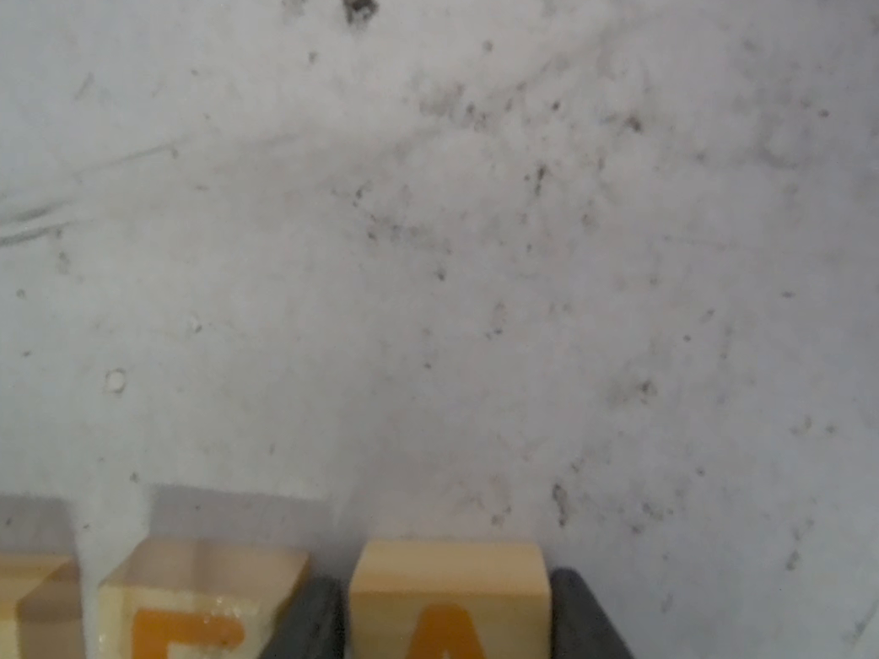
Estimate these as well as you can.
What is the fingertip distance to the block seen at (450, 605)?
11 mm
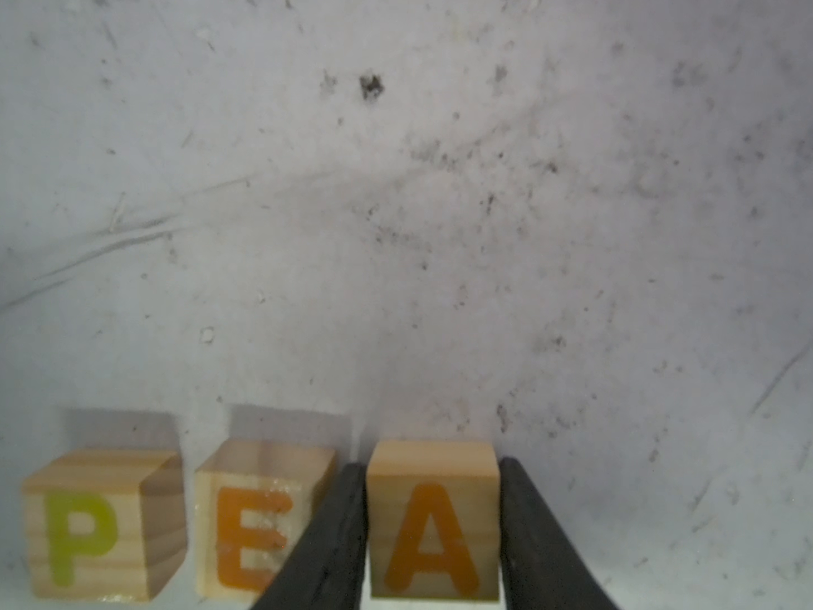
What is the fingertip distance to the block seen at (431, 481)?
11 mm
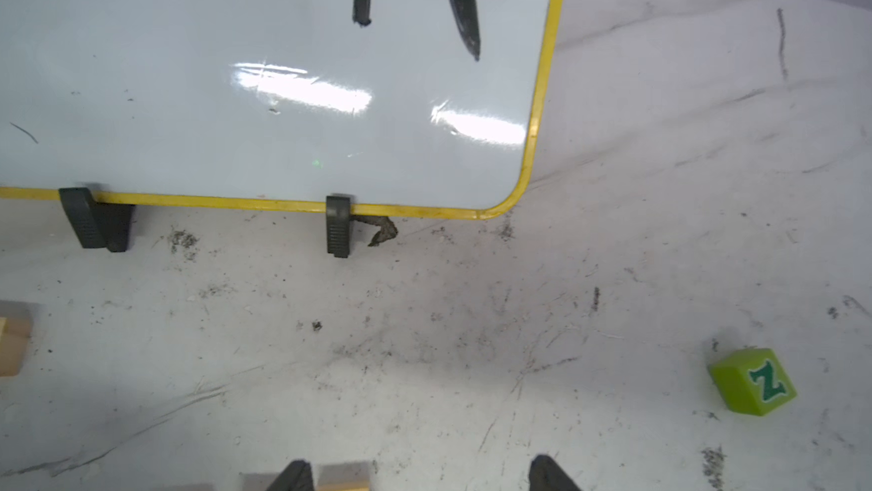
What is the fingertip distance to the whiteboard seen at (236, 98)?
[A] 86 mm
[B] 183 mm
[B]
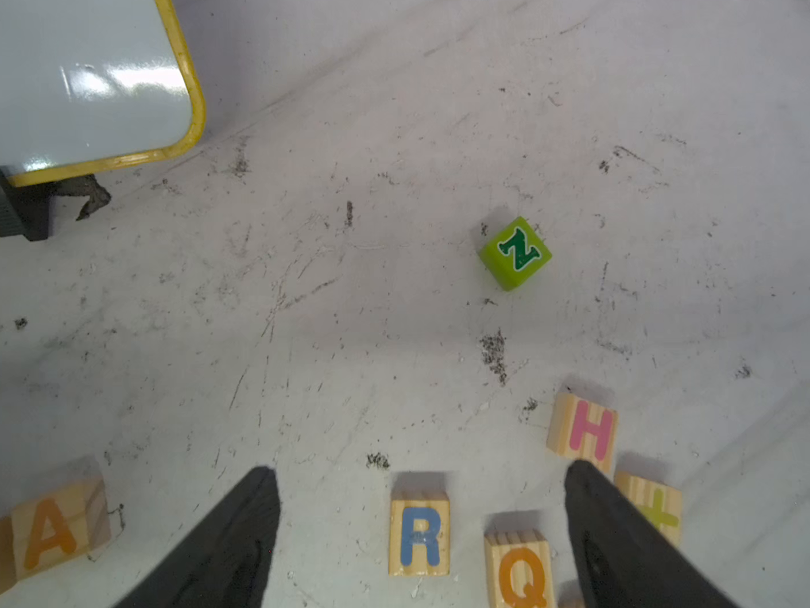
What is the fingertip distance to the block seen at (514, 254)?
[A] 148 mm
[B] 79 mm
[A]
